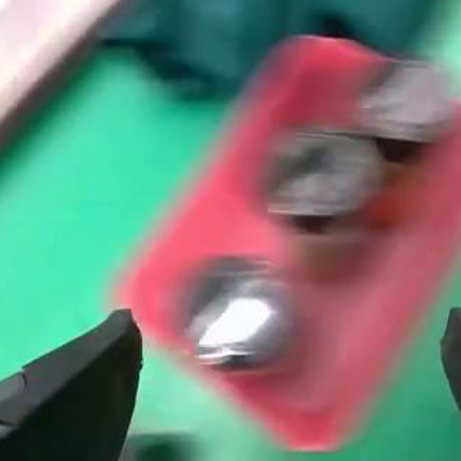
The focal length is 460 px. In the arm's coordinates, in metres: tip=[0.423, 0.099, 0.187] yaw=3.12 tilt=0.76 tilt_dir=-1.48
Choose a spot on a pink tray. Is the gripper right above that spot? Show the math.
Pink tray: pixel (309, 399)
Going straight down, the gripper lands at: (300, 403)
Error right in the image ≈ 0.006 m
Error up in the image ≈ 0.002 m
Image right, in the arm's axes = (cos(yaw), sin(yaw)) = (cos(3.12), sin(3.12)) = (-1.000, 0.022)
Image up, in the arm's axes = (-sin(yaw), cos(yaw)) = (-0.022, -1.000)
Move = error right × image right + error up × image up = 0.006 × (-1.000, 0.022) + 0.002 × (-0.022, -1.000) = (-0.006, -0.002) m
Target = tip + move = (0.423, 0.099) + (-0.006, -0.002) = (0.417, 0.097) m
Distance to move = √((-0.006)² + (-0.002)²) = 0.006 m
Lined up (within 0.02 m)? 0.006 < 0.02, so yes
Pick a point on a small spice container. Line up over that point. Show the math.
Small spice container: pixel (322, 185)
Going straight down, the gripper lands at: (300, 403)
Error right in the image ≈ 0.013 m
Error up in the image ≈ 0.071 m
Image right, in the arm's axes = (cos(yaw), sin(yaw)) = (cos(3.12), sin(3.12)) = (-1.000, 0.022)
Image up, in the arm's axes = (-sin(yaw), cos(yaw)) = (-0.022, -1.000)
Move = error right × image right + error up × image up = 0.013 × (-1.000, 0.022) + 0.071 × (-0.022, -1.000) = (-0.015, -0.071) m
Target = tip + move = (0.423, 0.099) + (-0.015, -0.071) = (0.408, 0.028) m
Distance to move = √((-0.015)² + (-0.071)²) = 0.073 m
Lined up before moving (within 0.02 m)? 0.073 ≥ 0.02, so no
